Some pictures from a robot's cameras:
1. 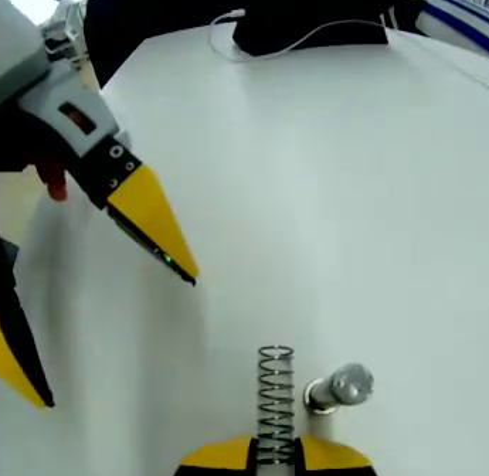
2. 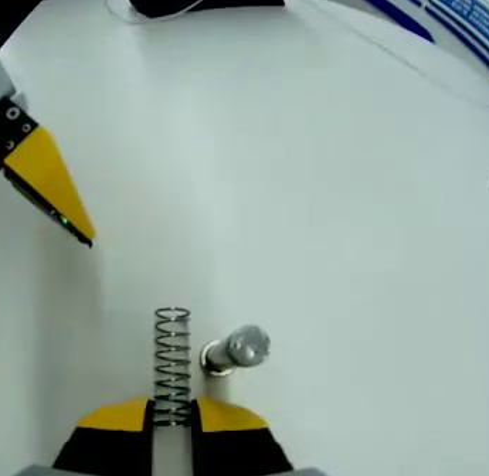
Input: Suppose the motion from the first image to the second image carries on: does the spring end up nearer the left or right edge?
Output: Left
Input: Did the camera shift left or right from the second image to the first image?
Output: Left
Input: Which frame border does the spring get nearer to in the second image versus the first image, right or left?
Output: Left
